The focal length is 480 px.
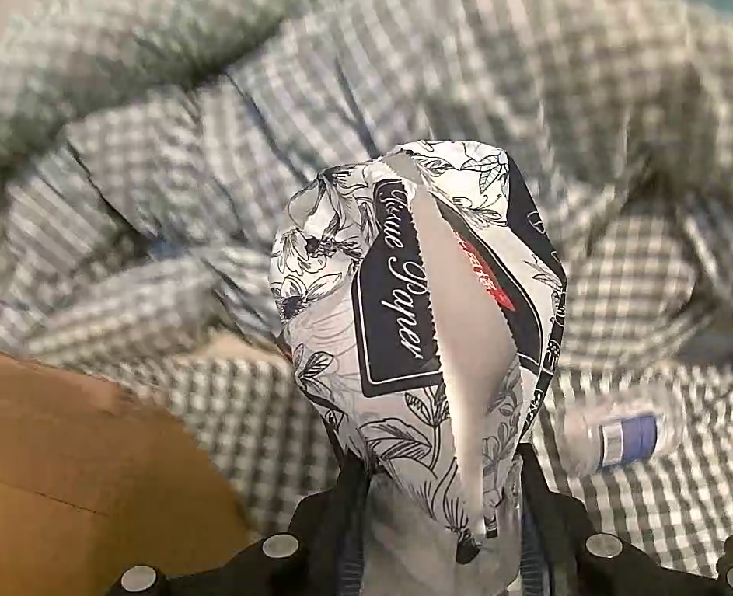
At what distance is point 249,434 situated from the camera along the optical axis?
359mm

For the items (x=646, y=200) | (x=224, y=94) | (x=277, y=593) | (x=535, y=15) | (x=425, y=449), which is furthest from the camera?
(x=224, y=94)

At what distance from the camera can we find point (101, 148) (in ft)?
1.175

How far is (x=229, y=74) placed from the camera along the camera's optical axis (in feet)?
1.345

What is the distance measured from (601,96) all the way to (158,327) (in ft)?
1.291

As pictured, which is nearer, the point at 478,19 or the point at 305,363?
the point at 305,363

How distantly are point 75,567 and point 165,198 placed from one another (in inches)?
12.16

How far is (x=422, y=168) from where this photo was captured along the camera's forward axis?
0.461 feet

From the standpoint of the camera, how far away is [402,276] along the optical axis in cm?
11.0

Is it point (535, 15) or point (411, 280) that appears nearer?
point (411, 280)

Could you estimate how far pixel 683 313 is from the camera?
375mm

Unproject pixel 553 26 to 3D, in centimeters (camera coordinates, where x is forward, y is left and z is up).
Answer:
(26.1, -11.4, 18.2)

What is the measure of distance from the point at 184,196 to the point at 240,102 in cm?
9.5

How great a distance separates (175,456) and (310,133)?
0.253m

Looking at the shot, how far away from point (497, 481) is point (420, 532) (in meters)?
0.024

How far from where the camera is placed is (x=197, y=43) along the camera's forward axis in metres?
0.348

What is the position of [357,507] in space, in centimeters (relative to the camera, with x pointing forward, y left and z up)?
(9.5, 0.3, -4.4)

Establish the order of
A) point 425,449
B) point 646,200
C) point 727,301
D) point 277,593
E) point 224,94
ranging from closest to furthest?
point 277,593 → point 425,449 → point 727,301 → point 646,200 → point 224,94

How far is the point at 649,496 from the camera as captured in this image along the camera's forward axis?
290 millimetres

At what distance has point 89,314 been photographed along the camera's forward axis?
393 millimetres

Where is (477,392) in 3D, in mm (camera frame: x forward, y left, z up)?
(98, -23, -20)

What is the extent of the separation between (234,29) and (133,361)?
305mm

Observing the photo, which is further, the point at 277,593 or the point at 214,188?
the point at 214,188
